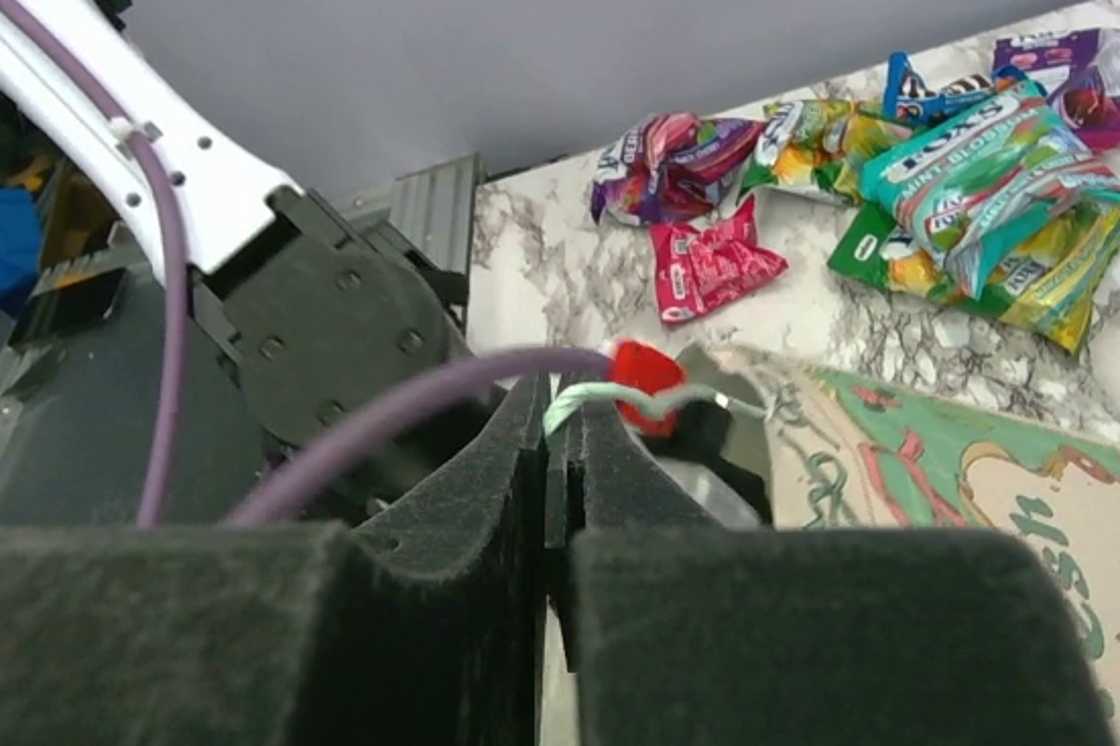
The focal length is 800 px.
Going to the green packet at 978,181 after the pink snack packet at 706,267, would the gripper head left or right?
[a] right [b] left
a
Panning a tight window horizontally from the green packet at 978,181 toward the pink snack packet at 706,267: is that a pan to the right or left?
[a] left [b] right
a
